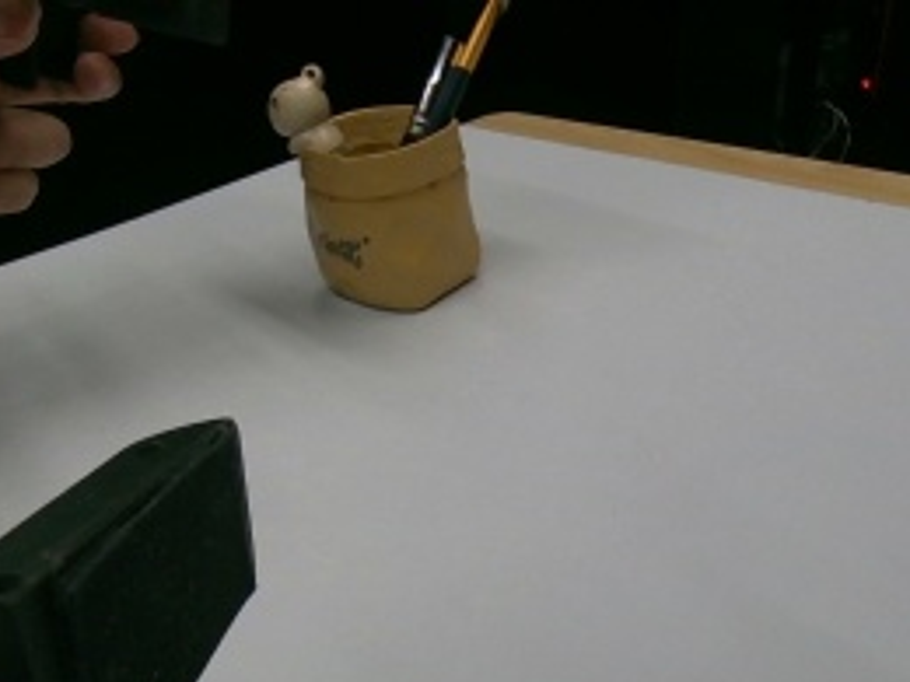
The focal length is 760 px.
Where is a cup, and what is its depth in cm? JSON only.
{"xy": [393, 229], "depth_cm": 33.8}
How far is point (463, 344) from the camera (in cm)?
33.3
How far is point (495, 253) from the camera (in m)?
0.403
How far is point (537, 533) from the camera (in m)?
0.236
